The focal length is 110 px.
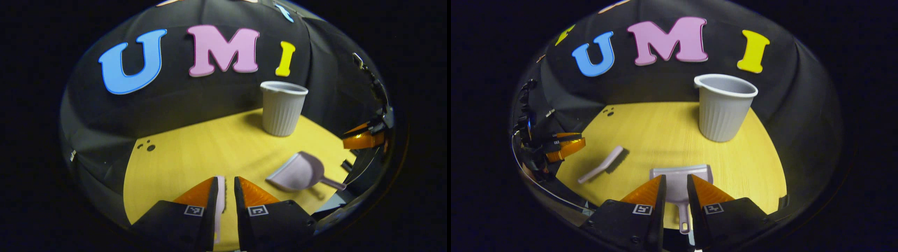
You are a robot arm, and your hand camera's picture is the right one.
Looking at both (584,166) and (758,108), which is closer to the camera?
(584,166)

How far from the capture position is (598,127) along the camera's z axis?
558 mm

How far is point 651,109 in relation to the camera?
65.1cm

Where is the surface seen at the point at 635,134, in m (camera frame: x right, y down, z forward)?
(-0.186, 0.029, 0.501)

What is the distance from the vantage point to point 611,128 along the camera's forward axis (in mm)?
546

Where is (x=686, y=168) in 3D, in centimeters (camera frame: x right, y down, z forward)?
(3.5, 13.8, 32.8)

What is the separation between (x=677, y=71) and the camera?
496 mm

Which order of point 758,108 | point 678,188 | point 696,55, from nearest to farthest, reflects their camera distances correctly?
point 678,188 → point 696,55 → point 758,108

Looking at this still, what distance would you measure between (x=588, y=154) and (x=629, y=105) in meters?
0.441

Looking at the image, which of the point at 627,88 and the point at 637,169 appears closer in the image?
the point at 637,169

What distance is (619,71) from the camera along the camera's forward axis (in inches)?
19.59

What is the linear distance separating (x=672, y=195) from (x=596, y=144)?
0.448m

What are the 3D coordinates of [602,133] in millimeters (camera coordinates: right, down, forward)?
(-401, 27, 518)

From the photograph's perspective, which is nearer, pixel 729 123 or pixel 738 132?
pixel 729 123

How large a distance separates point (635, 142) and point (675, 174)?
0.243m

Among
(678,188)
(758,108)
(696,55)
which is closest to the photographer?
(678,188)

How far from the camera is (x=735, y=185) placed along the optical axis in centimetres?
28.2

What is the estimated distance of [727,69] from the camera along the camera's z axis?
431 millimetres

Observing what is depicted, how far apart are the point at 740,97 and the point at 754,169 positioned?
0.291 meters

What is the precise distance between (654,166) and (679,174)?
0.104 m

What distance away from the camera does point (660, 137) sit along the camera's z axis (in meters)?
0.478

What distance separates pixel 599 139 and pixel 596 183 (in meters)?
0.275

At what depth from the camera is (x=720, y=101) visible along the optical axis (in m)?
0.290
